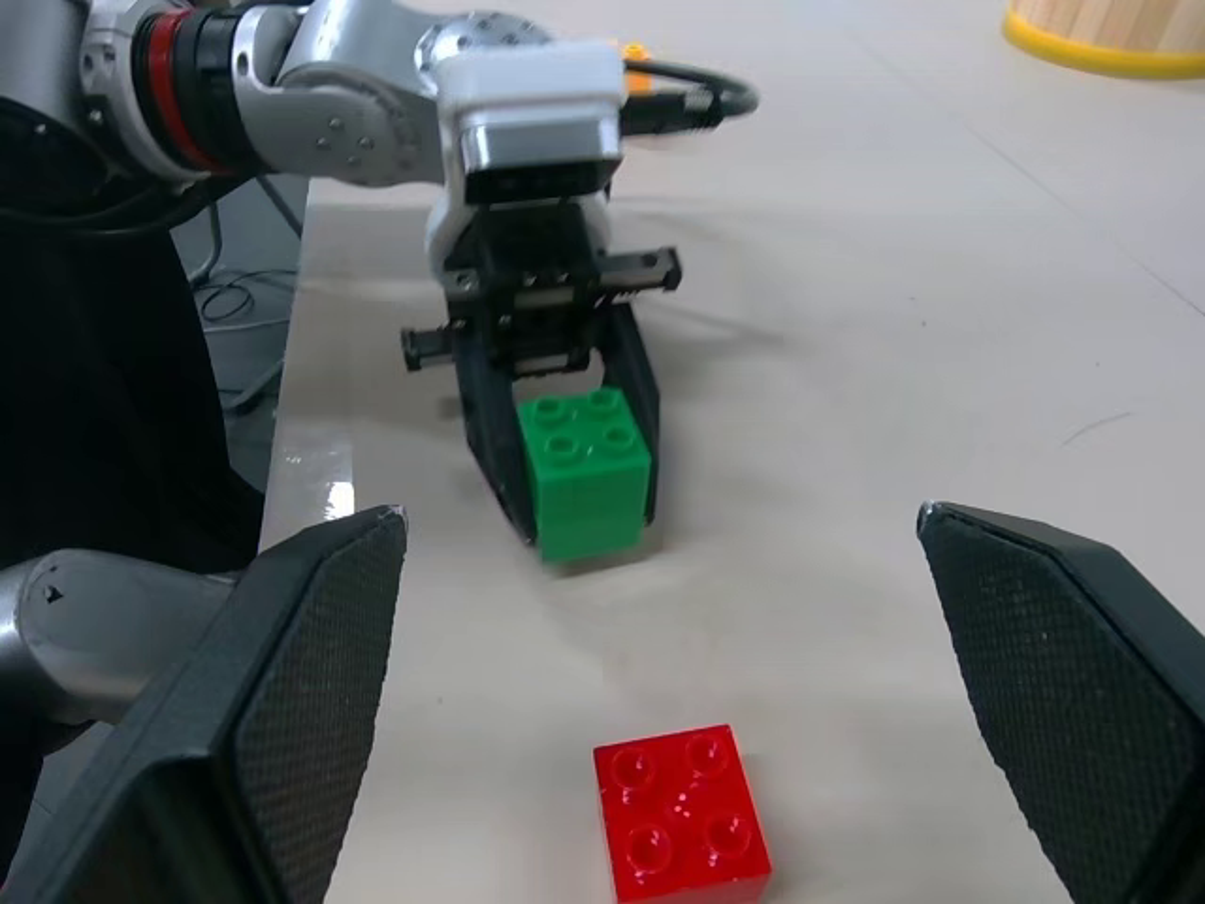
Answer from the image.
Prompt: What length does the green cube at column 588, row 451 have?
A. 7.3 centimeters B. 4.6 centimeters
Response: B

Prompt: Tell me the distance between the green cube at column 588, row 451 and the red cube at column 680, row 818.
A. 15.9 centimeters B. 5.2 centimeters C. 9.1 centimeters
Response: C

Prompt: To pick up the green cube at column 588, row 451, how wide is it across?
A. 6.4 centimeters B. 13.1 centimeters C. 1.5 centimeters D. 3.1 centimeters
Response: D

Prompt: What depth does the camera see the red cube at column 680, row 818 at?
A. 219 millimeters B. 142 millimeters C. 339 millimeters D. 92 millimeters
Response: B

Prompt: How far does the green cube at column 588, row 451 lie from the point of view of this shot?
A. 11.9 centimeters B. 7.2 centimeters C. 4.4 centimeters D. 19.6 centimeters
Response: D

